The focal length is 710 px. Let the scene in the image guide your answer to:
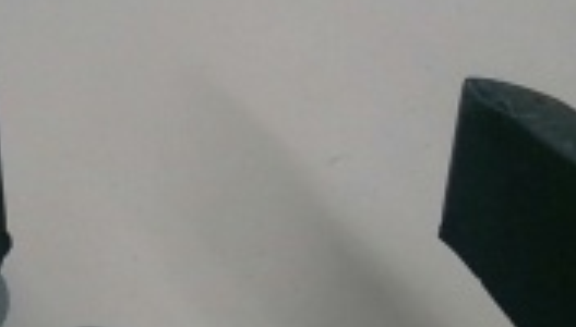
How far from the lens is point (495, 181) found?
9.7cm

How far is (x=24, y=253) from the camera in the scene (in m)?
0.152

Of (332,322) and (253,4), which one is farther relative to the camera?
(253,4)

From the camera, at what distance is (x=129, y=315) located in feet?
0.473

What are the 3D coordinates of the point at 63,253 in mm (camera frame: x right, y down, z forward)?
(-49, 20, 152)

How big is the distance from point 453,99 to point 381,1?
3.1 centimetres

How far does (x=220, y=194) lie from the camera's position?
0.155 m

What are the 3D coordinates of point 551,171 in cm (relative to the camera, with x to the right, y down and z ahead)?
(2.9, 0.1, 8.6)

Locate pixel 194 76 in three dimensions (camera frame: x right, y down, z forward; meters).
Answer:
(-0.023, -0.021, 0.169)

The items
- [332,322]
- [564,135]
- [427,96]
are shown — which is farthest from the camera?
[427,96]

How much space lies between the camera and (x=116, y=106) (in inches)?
6.60

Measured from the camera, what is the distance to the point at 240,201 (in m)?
0.154

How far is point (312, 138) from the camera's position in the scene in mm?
159

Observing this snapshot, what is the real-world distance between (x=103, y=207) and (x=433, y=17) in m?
0.087

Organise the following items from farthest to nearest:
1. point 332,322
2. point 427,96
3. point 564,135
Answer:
point 427,96, point 332,322, point 564,135

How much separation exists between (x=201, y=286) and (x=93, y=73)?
0.063m

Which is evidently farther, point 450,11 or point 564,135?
point 450,11

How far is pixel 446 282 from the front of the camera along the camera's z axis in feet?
0.466

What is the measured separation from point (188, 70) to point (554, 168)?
0.103m

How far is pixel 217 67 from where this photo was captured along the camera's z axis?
170mm

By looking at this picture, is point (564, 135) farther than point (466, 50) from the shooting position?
No

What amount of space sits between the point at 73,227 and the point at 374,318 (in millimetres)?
67

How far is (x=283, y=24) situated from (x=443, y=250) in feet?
0.216
